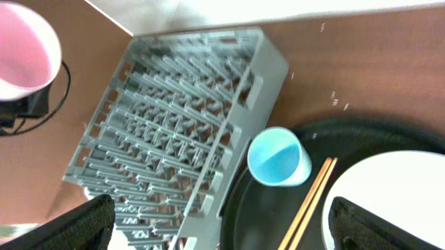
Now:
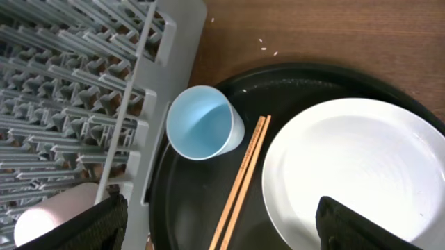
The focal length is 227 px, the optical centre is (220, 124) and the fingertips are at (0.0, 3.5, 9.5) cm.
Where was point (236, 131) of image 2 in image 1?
[304, 167]
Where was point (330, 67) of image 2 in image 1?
[398, 122]
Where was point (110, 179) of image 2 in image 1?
[200, 190]
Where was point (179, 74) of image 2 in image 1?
[260, 117]
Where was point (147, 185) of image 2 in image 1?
[223, 201]
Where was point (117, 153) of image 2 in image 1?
[208, 171]
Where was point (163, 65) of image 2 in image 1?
[249, 109]
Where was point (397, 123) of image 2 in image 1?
out of view
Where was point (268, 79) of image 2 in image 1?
[338, 127]
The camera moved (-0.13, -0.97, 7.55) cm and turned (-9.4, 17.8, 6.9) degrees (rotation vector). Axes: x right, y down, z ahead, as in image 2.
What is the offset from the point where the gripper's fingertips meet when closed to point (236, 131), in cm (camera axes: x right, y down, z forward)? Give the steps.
In image 1: (304, 167)
Lens distortion: small
With the camera's turn undone = (304, 167) rotated by (9.4, -17.8, -6.9) degrees = (231, 122)
Shift in y = 122 − 131 = -9 px, too small to triangulate
Depth by eye ≈ 24.4 cm
Right of the camera = (x − centre x) × depth ÷ focal length = (236 − 220) × 24.4 ÷ 227 = 1.7 cm
Down from the camera = (y − centre y) × depth ÷ focal length = (131 − 124) × 24.4 ÷ 227 = 0.8 cm
Offset = (right, down, depth) − fingertips = (1.7, 0.8, 24.4) − (0.0, 3.5, 9.5) = (1.7, -2.7, 14.9) cm
Is that point where the fingertips would close? no
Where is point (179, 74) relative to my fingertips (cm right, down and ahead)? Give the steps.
In image 1: (260, 117)
Lens distortion: small
With the camera's turn undone = (260, 117) rotated by (9.4, -17.8, -6.9) degrees = (186, 79)
Shift in x = 186 − 179 = 7 px, too small to triangulate
Depth by eye ≈ 32.1 cm
Right of the camera = (x − centre x) × depth ÷ focal length = (179 − 220) × 32.1 ÷ 227 = -5.8 cm
Down from the camera = (y − centre y) × depth ÷ focal length = (74 − 124) × 32.1 ÷ 227 = -7.1 cm
Offset = (right, down, depth) − fingertips = (-5.8, -7.1, 32.1) − (0.0, 3.5, 9.5) = (-5.8, -10.6, 22.6) cm
Is that point where the fingertips would close? no
